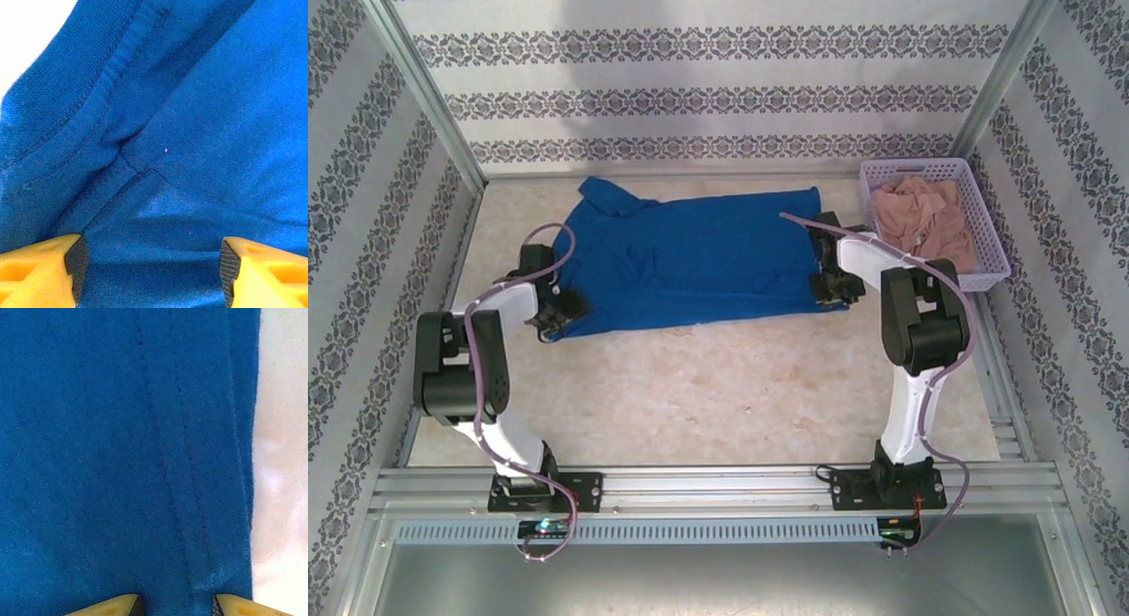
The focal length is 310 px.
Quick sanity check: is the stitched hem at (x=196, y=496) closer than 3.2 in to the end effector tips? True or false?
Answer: True.
